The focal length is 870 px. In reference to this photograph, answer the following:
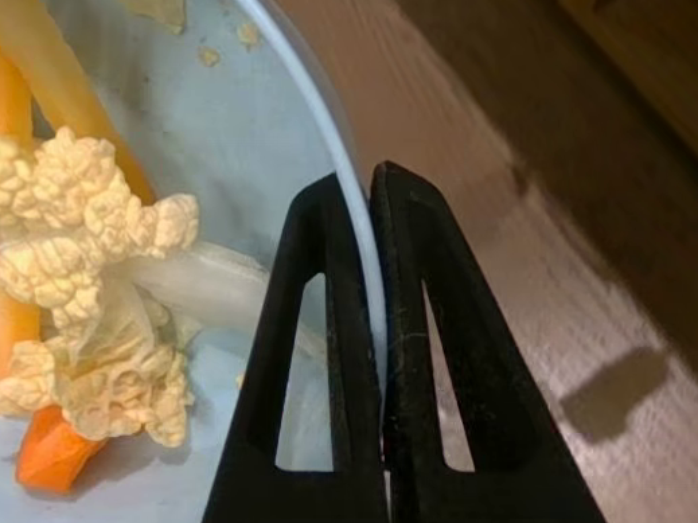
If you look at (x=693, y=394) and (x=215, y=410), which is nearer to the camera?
(x=215, y=410)

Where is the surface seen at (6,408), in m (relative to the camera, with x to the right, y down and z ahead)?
(-0.062, 0.026, 0.153)

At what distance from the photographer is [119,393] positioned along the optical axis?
0.478 ft

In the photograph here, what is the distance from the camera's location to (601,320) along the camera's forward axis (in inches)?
23.71

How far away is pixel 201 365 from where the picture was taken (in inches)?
6.24

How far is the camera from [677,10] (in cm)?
53.6

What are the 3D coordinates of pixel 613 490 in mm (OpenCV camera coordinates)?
(168, 145, 566)

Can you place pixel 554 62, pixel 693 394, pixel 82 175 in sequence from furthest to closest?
pixel 554 62, pixel 693 394, pixel 82 175

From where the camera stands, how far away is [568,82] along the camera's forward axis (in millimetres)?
678

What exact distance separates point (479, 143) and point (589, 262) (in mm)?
123

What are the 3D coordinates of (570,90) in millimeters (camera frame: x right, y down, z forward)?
(170, -132, 675)

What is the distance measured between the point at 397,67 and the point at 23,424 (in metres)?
0.588

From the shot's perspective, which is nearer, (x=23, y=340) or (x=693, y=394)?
(x=23, y=340)

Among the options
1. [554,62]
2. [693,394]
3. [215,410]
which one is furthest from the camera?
[554,62]

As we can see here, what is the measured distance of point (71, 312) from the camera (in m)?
0.138

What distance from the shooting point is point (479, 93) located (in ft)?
2.245

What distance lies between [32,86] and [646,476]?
52.4 cm

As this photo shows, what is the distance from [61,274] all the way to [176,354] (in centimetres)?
2.7

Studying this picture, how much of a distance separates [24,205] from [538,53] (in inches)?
24.26

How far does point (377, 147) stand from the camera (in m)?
0.688

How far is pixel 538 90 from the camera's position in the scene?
2.230 feet

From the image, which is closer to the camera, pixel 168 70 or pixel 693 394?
pixel 168 70

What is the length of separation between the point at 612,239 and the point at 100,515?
529 millimetres
